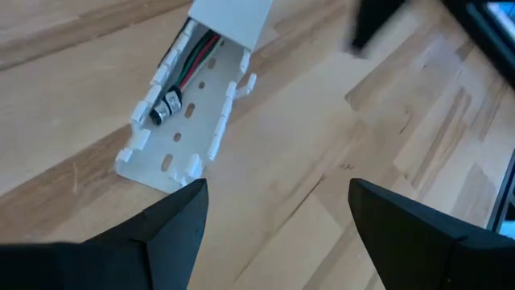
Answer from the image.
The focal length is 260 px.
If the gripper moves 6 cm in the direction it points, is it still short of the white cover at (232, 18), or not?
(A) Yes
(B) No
A
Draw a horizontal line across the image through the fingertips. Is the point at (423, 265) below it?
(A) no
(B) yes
B
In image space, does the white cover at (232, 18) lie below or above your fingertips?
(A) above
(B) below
A
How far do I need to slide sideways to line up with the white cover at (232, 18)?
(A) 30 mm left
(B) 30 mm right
A
